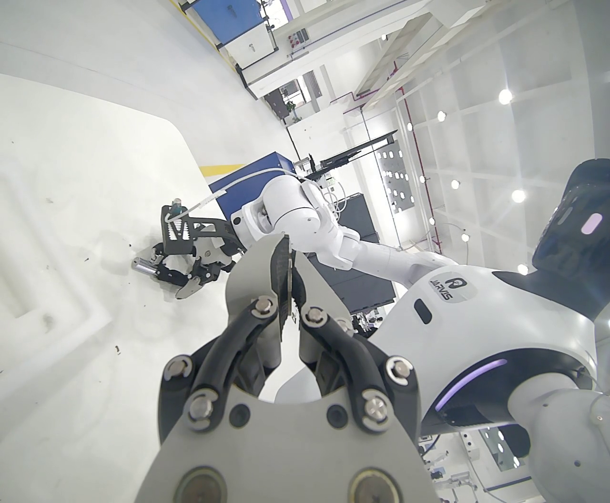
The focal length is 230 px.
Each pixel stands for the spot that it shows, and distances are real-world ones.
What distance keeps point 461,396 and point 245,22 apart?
16.847 ft

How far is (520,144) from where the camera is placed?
3.646m

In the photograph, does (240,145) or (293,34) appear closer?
(240,145)

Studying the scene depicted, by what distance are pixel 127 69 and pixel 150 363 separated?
1.968m

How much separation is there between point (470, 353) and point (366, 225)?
3807mm

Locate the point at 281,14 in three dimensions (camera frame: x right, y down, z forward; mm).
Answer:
(-196, -4767, 4199)

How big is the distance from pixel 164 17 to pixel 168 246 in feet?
11.346

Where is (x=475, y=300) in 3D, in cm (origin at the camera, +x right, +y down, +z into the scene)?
(30.6, 7.5, 36.5)

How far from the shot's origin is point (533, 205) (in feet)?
12.394

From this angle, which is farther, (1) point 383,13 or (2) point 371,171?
(2) point 371,171

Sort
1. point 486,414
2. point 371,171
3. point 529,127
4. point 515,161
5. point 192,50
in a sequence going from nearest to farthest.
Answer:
point 486,414 < point 192,50 < point 529,127 < point 515,161 < point 371,171

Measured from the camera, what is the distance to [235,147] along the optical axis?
291.5 centimetres

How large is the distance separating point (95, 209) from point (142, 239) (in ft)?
0.276

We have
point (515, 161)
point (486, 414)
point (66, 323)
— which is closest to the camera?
point (66, 323)

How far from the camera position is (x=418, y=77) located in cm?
531.5

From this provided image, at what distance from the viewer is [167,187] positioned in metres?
0.515

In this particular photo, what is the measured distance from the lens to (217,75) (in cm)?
326.9

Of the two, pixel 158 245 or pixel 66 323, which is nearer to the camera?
pixel 66 323

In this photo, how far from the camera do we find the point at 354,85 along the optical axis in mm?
6265

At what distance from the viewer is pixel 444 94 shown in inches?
187.19

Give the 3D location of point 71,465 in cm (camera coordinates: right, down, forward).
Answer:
(-21.5, 20.6, 19.1)

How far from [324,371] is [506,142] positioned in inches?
228.62

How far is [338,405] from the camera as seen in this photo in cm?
6.3
